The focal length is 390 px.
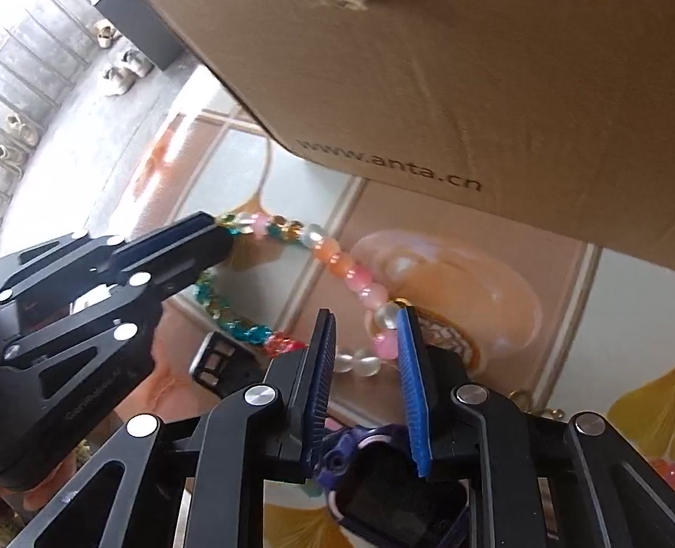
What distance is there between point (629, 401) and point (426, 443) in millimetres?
89

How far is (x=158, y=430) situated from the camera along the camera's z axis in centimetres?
7.0

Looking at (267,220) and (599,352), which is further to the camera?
(267,220)

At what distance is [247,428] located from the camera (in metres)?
0.073

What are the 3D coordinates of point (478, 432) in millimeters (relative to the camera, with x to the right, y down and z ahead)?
(28, 34, 72)

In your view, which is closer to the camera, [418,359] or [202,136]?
[418,359]

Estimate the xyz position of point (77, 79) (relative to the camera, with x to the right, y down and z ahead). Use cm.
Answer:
(-144.8, -98.5, 155.2)

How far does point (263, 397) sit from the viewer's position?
0.081 m

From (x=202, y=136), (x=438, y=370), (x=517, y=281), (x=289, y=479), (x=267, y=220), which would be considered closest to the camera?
(x=289, y=479)

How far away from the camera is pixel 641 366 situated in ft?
0.341

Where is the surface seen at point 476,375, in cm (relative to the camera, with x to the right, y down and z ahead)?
(4.8, 3.7, 12.8)

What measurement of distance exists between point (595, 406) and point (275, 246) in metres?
0.147

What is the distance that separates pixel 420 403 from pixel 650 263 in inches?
4.20

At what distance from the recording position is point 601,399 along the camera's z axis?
0.353 feet

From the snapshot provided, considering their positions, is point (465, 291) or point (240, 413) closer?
point (240, 413)

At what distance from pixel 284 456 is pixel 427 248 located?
0.100 m

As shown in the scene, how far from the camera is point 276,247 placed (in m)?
0.173

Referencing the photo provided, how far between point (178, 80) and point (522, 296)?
1.286 meters

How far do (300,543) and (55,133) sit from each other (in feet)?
6.875

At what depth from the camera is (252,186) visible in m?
0.188

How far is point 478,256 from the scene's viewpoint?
0.454 feet

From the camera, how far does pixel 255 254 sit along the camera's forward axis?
0.582ft

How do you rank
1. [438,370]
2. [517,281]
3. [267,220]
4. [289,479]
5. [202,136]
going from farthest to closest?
1. [202,136]
2. [267,220]
3. [517,281]
4. [438,370]
5. [289,479]
